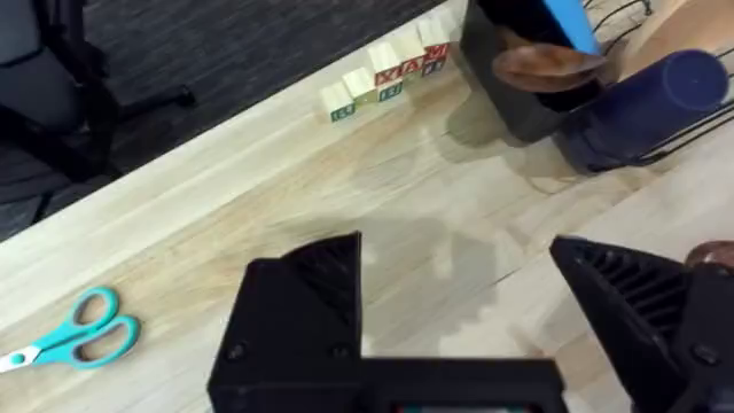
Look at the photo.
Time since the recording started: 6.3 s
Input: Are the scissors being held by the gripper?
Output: No, they aren't.
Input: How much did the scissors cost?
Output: I can't tell the price of the scissors from the photo.
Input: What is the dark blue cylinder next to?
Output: A black container.
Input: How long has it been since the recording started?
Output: It has been 6.3 seconds since the recording started.
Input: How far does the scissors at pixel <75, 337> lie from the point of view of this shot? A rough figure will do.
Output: 43 centimetres.
